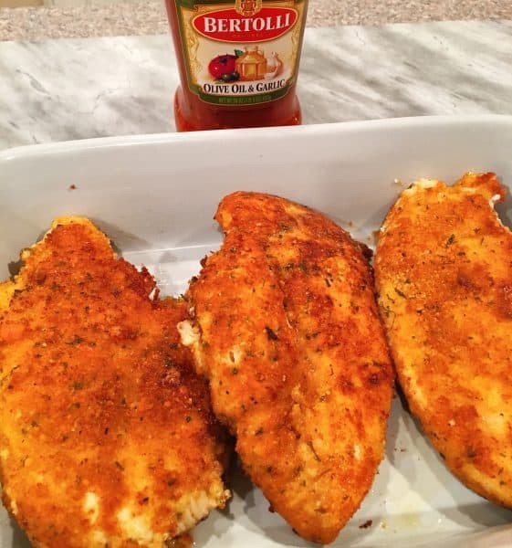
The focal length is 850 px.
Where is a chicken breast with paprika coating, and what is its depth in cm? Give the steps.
Position in the image: (295, 356)
Opposite edges: (259, 194), (333, 540)
Apparent span = sqrt((333 - 259)**2 + (540 - 194)**2) = 354 px
Actual span ~ 15.5 cm
Distance = focal length * actual span / apparent span = 850 * 15.5 / 354 = 37.2 cm
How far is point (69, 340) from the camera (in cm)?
39.7
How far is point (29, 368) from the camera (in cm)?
38.5
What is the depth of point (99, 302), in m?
0.416
